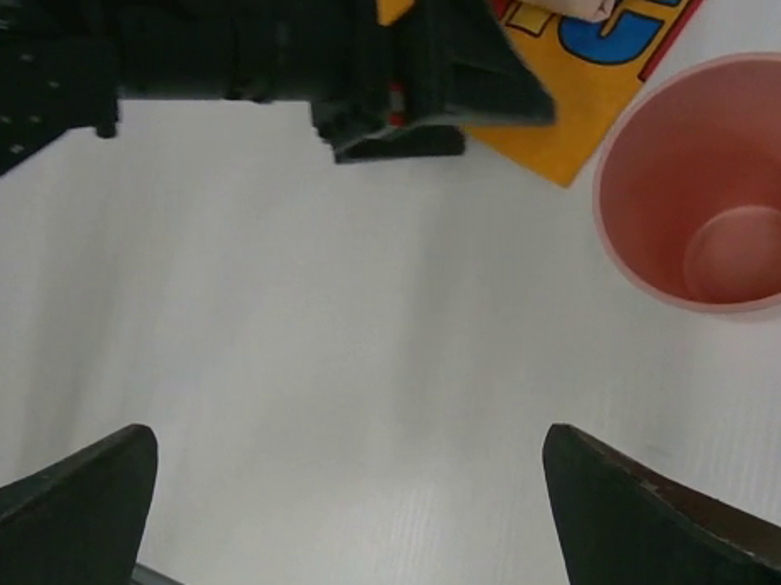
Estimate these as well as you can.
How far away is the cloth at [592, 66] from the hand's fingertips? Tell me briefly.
approx 314 millimetres
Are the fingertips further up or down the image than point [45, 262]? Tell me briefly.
In the image, the fingertips appear further down.
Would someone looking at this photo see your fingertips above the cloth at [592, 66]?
no
